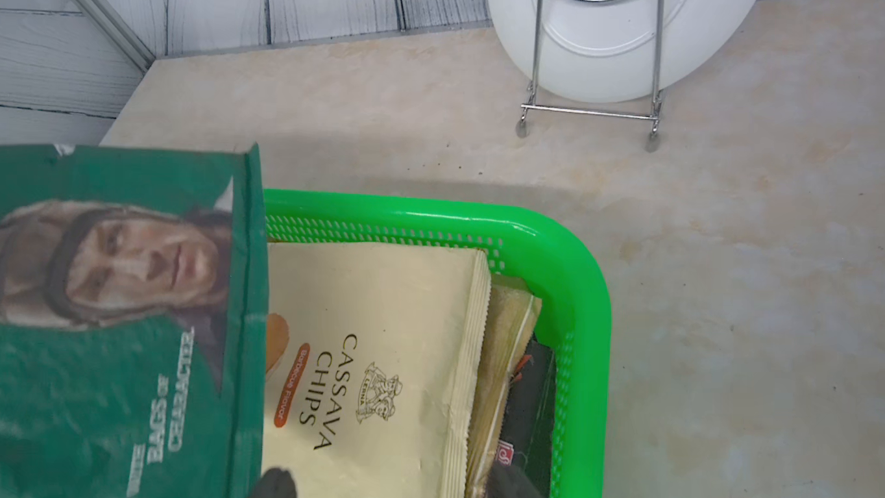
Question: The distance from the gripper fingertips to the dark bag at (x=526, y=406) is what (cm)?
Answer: ~17.8 centimeters

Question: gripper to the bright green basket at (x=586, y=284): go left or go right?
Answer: Right

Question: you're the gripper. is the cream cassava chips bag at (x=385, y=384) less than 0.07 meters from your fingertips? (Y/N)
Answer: N

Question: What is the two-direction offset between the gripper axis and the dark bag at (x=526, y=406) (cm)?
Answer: 7.5 centimeters right / 10.9 centimeters down

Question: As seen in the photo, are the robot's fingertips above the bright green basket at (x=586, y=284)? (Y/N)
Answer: N

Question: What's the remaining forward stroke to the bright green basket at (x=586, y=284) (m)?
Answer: ~0.150 meters

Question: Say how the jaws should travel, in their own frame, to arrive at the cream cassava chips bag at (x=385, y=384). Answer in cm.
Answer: 0.6 centimeters left / 10.2 centimeters down / 12.6 centimeters forward

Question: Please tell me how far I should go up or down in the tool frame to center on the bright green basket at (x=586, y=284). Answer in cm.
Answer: 5.3 centimeters down

